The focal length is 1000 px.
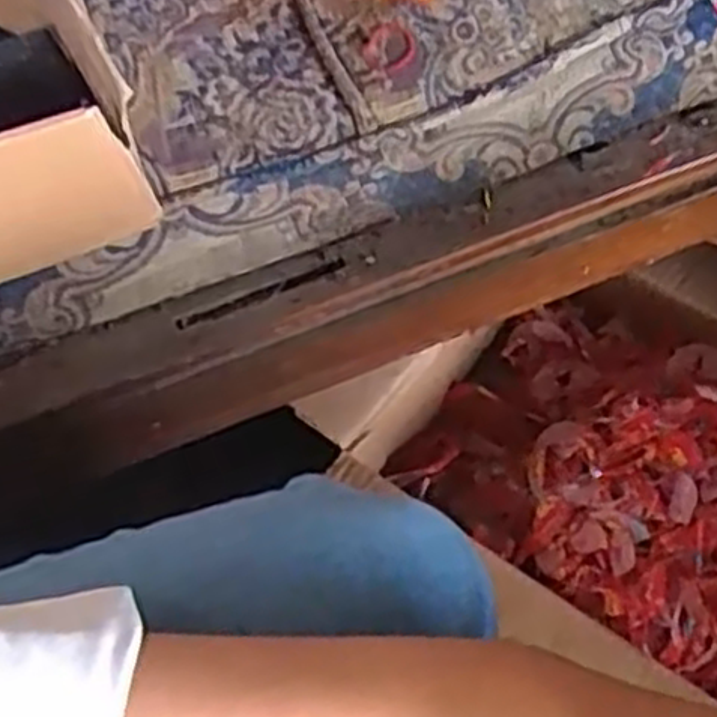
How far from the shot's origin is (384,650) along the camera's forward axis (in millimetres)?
293

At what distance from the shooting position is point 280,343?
579mm

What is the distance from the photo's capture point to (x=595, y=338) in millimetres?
795

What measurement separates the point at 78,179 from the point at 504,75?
0.776 feet

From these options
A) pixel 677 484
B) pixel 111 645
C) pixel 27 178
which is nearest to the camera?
pixel 111 645

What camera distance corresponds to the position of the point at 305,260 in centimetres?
57.8

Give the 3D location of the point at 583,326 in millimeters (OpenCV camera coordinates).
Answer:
(189, -26, 809)

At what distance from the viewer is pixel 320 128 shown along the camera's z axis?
1.832ft

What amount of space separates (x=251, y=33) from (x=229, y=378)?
0.208 meters

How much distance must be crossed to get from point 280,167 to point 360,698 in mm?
341

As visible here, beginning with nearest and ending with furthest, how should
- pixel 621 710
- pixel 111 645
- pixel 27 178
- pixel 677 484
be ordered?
pixel 621 710 < pixel 111 645 < pixel 27 178 < pixel 677 484

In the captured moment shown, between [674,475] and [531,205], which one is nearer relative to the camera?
[531,205]

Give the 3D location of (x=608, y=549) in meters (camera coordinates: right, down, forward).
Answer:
(0.171, 0.130, 0.667)

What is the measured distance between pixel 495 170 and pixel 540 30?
8.8cm

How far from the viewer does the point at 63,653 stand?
0.974 ft

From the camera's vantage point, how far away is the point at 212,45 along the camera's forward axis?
1.983 feet

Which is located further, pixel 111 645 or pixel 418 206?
pixel 418 206

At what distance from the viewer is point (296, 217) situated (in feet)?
1.853

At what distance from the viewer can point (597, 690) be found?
261mm

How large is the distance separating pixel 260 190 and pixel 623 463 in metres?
0.322

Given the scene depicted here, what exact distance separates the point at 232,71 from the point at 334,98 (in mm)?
66

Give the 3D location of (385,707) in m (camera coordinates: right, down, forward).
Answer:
(0.009, 0.093, 0.274)

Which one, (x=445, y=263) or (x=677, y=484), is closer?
(x=445, y=263)
